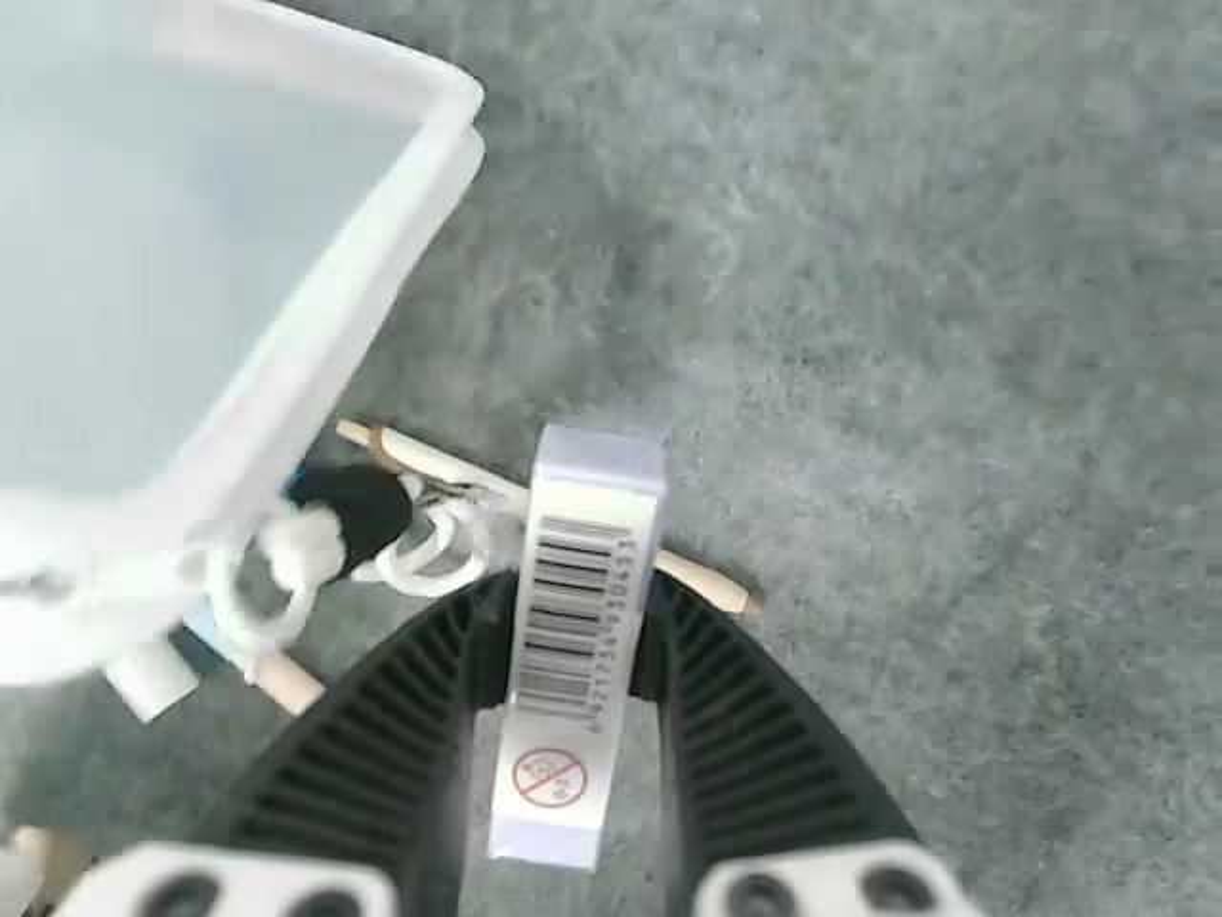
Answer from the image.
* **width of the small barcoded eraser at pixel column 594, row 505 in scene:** 1.7 cm
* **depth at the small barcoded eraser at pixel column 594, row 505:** 11.0 cm
